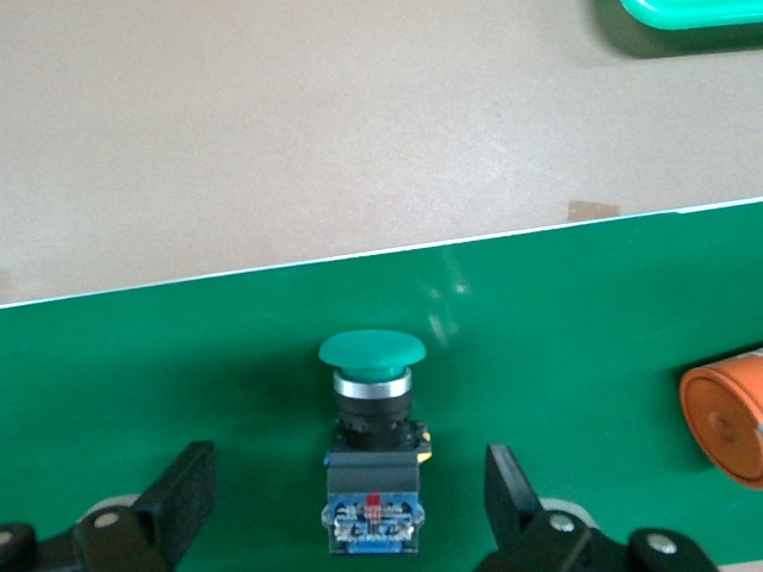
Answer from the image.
In the gripper frame, the vertical correction needed to align with the green tray @ (687, 18) is 0.184 metres up.
The planar move that aligns the end effector with the green-capped button @ (370, 356) is 0.006 metres right and 0.033 metres up.
Along the tool axis, the green tray @ (687, 18) sits beyond the tool tip by 0.082 metres.
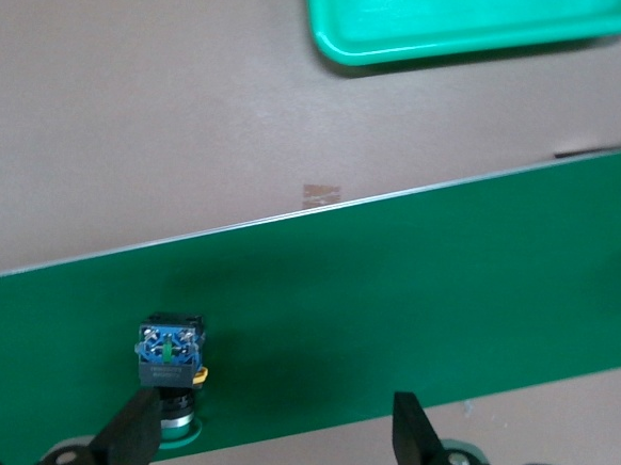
In the gripper frame, the vertical correction needed to align with the green tray @ (359, 30) is 0.208 metres up.
Along the tool axis, the green tray @ (359, 30) sits beyond the tool tip by 0.165 metres.
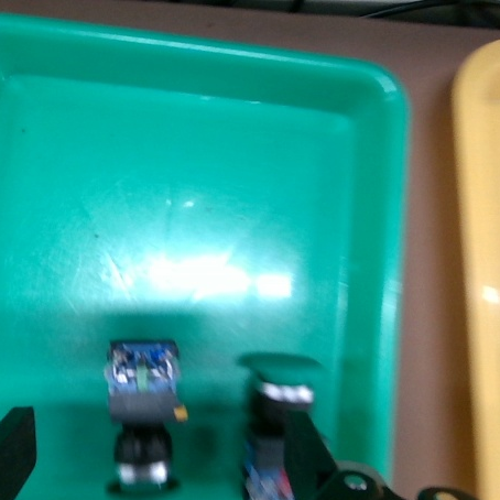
In the gripper frame, the vertical correction needed to align with the green tray @ (131, 184) is 0.097 metres up.
Along the tool axis, the green tray @ (131, 184) sits beyond the tool tip by 0.094 metres.
